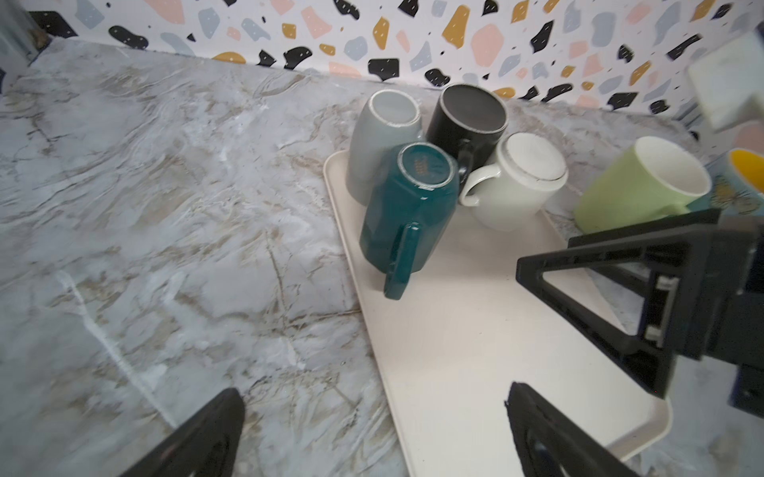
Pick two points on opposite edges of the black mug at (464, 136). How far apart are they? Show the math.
Actual size ≈ 7.5 cm
Opposite edges: (431, 118), (493, 152)
Size in pixels = √((493 - 431)² + (152 - 118)²) = 71 px
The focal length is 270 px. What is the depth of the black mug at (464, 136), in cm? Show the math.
Distance from the camera = focal length · actual size / size in pixels = 270 · 7.5 / 71 = 28.5 cm
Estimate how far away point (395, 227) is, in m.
0.227
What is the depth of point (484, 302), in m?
0.289
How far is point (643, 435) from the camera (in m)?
0.252
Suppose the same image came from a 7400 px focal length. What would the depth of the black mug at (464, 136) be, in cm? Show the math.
Distance from the camera = focal length · actual size / size in pixels = 7400 · 7.5 / 71 = 781.7 cm
